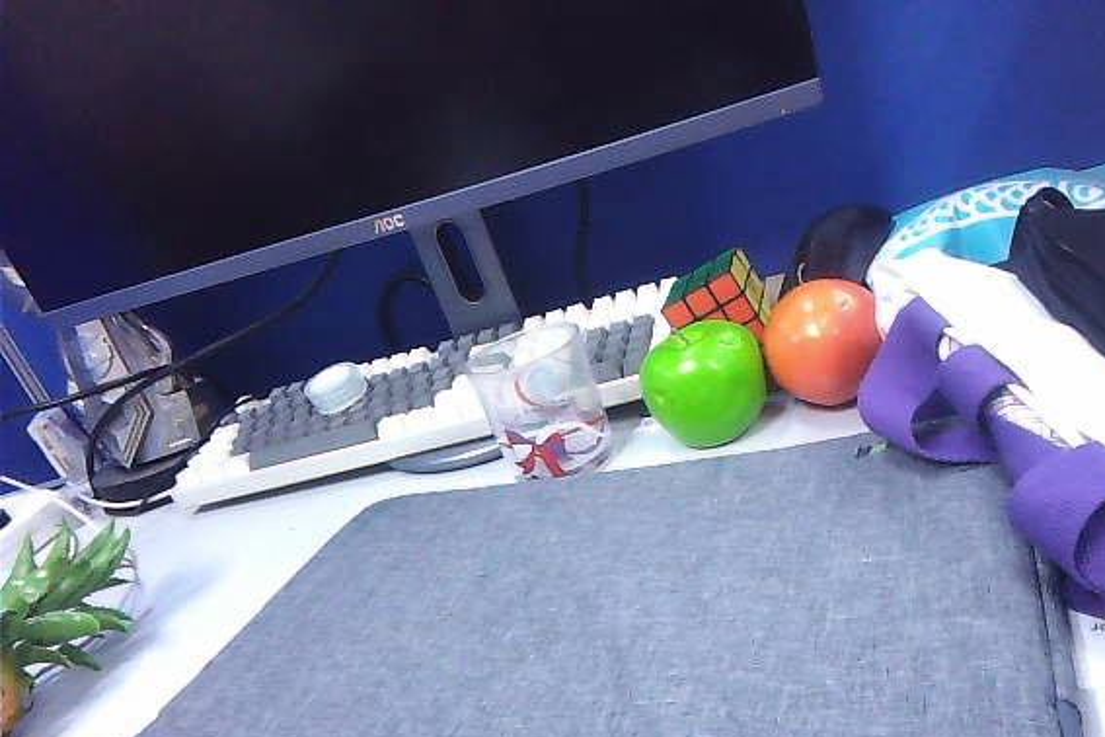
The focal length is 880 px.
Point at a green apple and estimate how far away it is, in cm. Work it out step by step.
Position in the image: (704, 379)
Edge pixels: (641, 391), (765, 375)
Size in pixels = √((765 - 641)² + (391 - 375)²) = 125 px
Actual size ≈ 7.9 cm
Distance from the camera = focal length × actual size / size in pixels = 880 × 7.9 / 125 = 55.6 cm
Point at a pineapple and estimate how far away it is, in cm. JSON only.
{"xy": [49, 619], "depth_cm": 51.9}
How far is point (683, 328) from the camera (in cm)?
58.5
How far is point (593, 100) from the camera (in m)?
0.577
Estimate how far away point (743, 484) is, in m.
0.470
